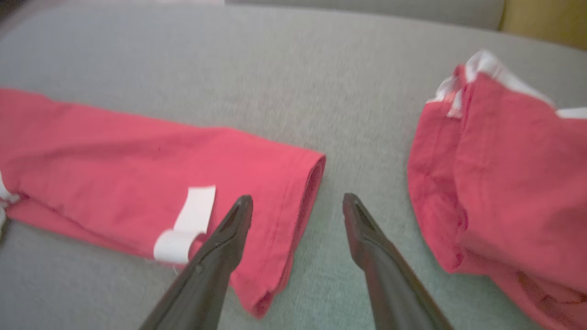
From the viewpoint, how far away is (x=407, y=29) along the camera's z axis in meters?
0.269

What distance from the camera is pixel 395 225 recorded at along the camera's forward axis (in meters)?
0.166

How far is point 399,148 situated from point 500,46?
0.690 feet

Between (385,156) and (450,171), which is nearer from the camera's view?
(450,171)

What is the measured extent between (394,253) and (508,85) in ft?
0.527

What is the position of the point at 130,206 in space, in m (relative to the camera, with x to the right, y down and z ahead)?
(-0.127, 0.018, 0.173)

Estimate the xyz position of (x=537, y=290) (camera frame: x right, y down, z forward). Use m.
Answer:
(0.142, 0.063, 0.124)

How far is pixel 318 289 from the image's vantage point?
6.16 inches

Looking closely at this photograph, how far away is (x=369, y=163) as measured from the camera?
0.186m

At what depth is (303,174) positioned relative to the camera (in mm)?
151

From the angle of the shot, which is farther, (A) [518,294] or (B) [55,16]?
(B) [55,16]

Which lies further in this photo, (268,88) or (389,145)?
(268,88)

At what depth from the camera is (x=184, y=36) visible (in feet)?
0.947

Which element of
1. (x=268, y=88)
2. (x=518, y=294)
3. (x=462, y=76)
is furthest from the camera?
(x=268, y=88)

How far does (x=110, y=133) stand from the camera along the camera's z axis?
20.8 cm

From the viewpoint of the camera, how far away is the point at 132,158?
0.635 ft

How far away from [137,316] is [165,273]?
0.036 meters

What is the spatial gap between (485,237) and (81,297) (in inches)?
11.30

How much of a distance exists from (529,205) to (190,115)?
0.266 m

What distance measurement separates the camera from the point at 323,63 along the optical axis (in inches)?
9.43

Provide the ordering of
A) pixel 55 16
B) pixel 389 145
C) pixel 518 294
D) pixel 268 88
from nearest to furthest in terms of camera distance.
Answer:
pixel 518 294, pixel 389 145, pixel 268 88, pixel 55 16

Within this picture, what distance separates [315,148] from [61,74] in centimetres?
35.7

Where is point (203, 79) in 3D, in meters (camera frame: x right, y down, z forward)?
(-0.098, -0.113, 0.244)
